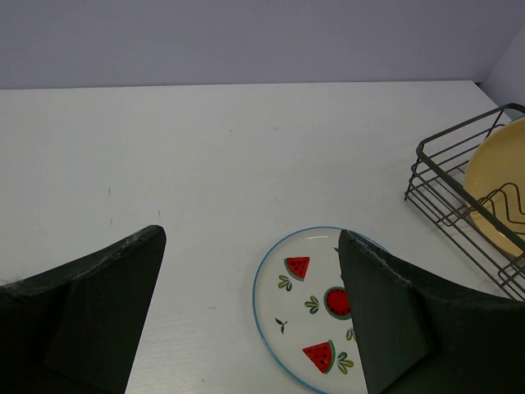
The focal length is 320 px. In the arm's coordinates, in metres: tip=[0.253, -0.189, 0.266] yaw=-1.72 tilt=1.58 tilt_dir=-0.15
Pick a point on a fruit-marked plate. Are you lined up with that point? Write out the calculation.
Fruit-marked plate: pixel (301, 307)
Spot straight below the gripper: (224, 366)
Gap right in the image ~ 0.085 m
Gap up in the image ~ 0.065 m
Image right, in the arm's axes = (cos(yaw), sin(yaw)) = (cos(-1.72), sin(-1.72)) = (-0.149, -0.989)
Image up, in the arm's axes = (-sin(yaw), cos(yaw)) = (0.989, -0.149)
Move = gap right * image right + gap up * image up = 0.085 * (-0.149, -0.989) + 0.065 * (0.989, -0.149) = (0.052, -0.094) m
Target = tip + move = (0.253, -0.189) + (0.052, -0.094) = (0.305, -0.283) m
Distance to move = sqrt(0.052**2 + (-0.094)**2) = 0.107 m
Lined up (within 0.02 m)? 0.107 >= 0.02, so no
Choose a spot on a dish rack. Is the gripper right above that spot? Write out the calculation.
Dish rack: pixel (436, 192)
Spot straight below the gripper: (224, 366)
Gap right in the image ~ 0.305 m
Gap up in the image ~ 0.246 m
Image right, in the arm's axes = (cos(yaw), sin(yaw)) = (cos(-1.72), sin(-1.72)) = (-0.149, -0.989)
Image up, in the arm's axes = (-sin(yaw), cos(yaw)) = (0.989, -0.149)
Move = gap right * image right + gap up * image up = 0.305 * (-0.149, -0.989) + 0.246 * (0.989, -0.149) = (0.198, -0.338) m
Target = tip + move = (0.253, -0.189) + (0.198, -0.338) = (0.451, -0.527) m
Distance to move = sqrt(0.198**2 + (-0.338)**2) = 0.392 m
Lined up (within 0.02 m)? 0.392 >= 0.02, so no
